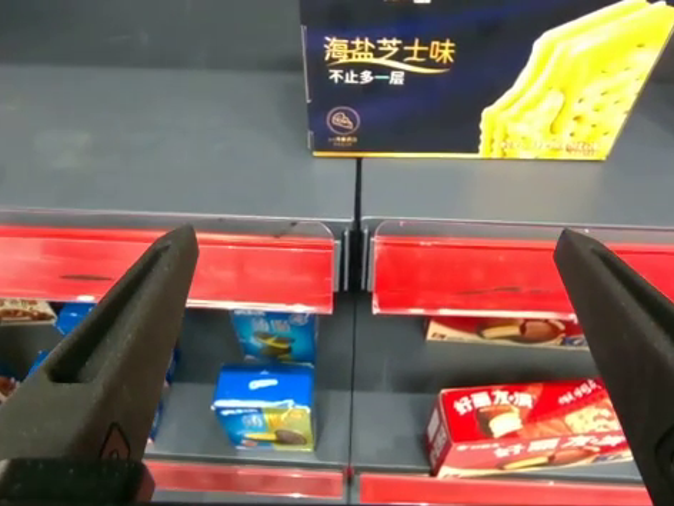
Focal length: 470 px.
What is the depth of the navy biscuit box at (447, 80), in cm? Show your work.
Physical span ≈ 16.3 cm
Edges: (306, 80), (644, 80)
Span in the image = 644 - 306 = 338 px
Distance from the camera = focal length × physical span / span in the image = 470 × 16.3 / 338 = 22.7 cm
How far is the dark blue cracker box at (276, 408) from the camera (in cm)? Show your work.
Physical span ≈ 9.8 cm
Edges: (213, 408), (312, 408)
Span in the image = 312 - 213 = 99 px
Distance from the camera = focal length × physical span / span in the image = 470 × 9.8 / 99 = 46.5 cm
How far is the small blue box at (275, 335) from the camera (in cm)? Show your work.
Physical span ≈ 9.5 cm
Edges: (238, 334), (316, 338)
Span in the image = √((316 - 238)² + (338 - 334)²) = 78 px
Distance from the camera = focal length × physical span / span in the image = 470 × 9.5 / 78 = 57.2 cm
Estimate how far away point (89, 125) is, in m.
0.28
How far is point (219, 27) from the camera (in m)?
0.36
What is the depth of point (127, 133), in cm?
27.6
